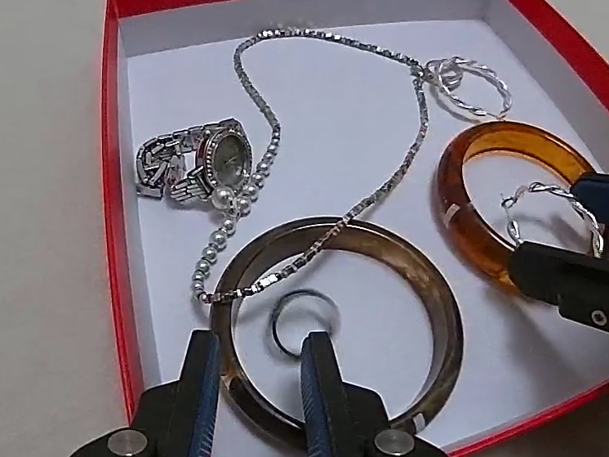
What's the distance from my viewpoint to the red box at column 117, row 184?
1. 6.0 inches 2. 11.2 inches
1.
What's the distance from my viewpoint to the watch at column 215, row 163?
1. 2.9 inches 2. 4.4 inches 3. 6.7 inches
3.
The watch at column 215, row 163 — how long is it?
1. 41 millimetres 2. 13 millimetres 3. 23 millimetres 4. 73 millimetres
1.
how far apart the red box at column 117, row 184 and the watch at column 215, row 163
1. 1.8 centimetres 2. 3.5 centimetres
2.
